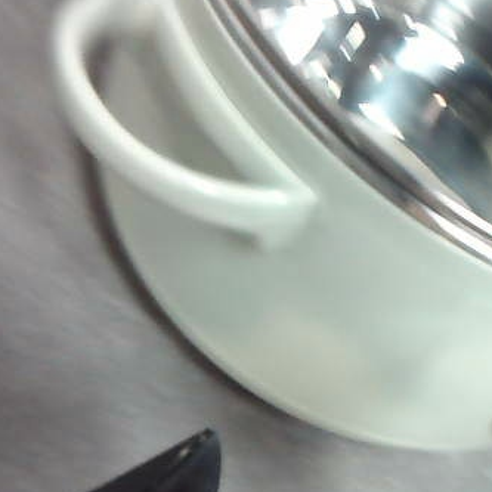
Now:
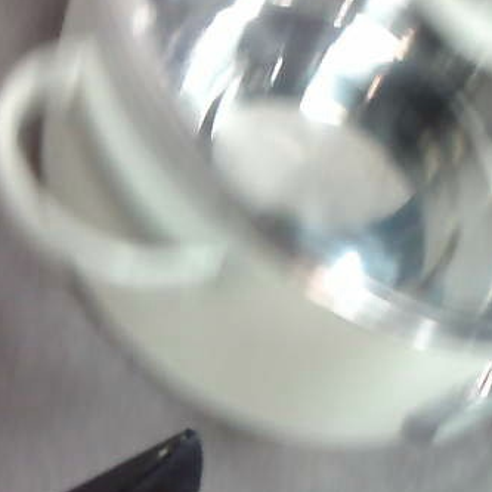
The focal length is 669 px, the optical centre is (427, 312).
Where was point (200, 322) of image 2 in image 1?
[280, 286]
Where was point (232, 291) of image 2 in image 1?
[325, 238]
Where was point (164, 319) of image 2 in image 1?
[238, 288]
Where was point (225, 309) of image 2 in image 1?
[313, 264]
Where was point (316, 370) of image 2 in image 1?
[412, 342]
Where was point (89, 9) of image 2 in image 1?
out of view
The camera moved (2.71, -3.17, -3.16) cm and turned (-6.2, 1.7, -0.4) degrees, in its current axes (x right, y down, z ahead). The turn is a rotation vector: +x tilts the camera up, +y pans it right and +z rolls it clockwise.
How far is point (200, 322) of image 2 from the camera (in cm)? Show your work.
Same point in image 1: (280, 286)
Lens distortion: small
Without the rotation = (280, 286) rotated by (6.2, -1.7, 0.4) degrees = (258, 211)
Parallax in y = 211 − 322 = -111 px
Pixels from centre = 211 − 312 = -101 px
Depth = (focal length × move down − pixels from centre × move ahead) / parallax = (669 × (-3.17) − (-101) × (-3.16)) / (-111) = (-2120.73 − 319.16) / (-111) = -2439.89 / (-111) = 22.0 cm
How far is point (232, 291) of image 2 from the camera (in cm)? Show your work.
Same point in image 1: (325, 238)
Lens distortion: small
Without the rotation = (325, 238) rotated by (6.2, -1.7, 0.4) degrees = (303, 162)
Parallax in y = 162 − 291 = -129 px
Pixels from centre = 162 − 312 = -150 px
Depth = (focal length × move down − pixels from centre × move ahead) / parallax = (669 × (-3.17) − (-150) × (-3.16)) / (-129) = (-2120.73 − 474) / (-129) = -2594.73 / (-129) = 20.1 cm
